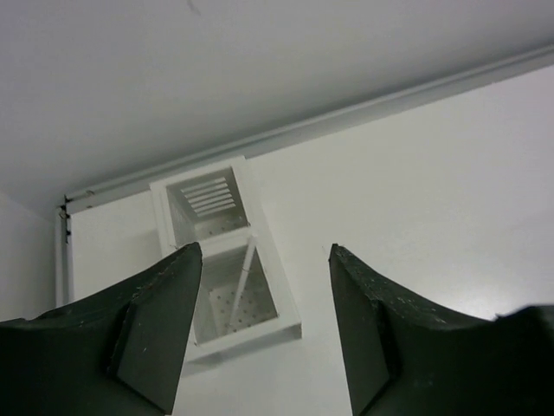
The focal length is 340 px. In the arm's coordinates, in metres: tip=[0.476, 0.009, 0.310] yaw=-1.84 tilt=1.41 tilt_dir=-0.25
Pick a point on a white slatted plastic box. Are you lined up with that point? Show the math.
White slatted plastic box: pixel (247, 336)
Spot straight below the gripper: (295, 329)
Offset right in the image ~ -0.041 m
Offset up in the image ~ -0.006 m
Image right, in the arm's axes = (cos(yaw), sin(yaw)) = (cos(-1.84), sin(-1.84)) = (-0.266, -0.964)
Image up, in the arm's axes = (-sin(yaw), cos(yaw)) = (0.964, -0.266)
Move = offset right * image right + offset up * image up = -0.041 * (-0.266, -0.964) + (-0.006) * (0.964, -0.266) = (0.005, 0.041) m
New position = tip + move = (0.476, 0.009) + (0.005, 0.041) = (0.481, 0.050) m
Length of the move = sqrt(0.005**2 + 0.041**2) = 0.041 m
Lined up (within 0.02 m)? 0.041 >= 0.02, so no
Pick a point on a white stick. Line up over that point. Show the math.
White stick: pixel (245, 269)
Spot straight below the gripper: (295, 329)
Offset right in the image ~ -0.046 m
Offset up in the image ~ 0.059 m
Image right, in the arm's axes = (cos(yaw), sin(yaw)) = (cos(-1.84), sin(-1.84)) = (-0.266, -0.964)
Image up, in the arm's axes = (-sin(yaw), cos(yaw)) = (0.964, -0.266)
Move = offset right * image right + offset up * image up = -0.046 * (-0.266, -0.964) + 0.059 * (0.964, -0.266) = (0.069, 0.029) m
New position = tip + move = (0.476, 0.009) + (0.069, 0.029) = (0.545, 0.038) m
Length of the move = sqrt(0.069**2 + 0.029**2) = 0.075 m
Already lined up (within 0.02 m)? 0.075 >= 0.02, so no
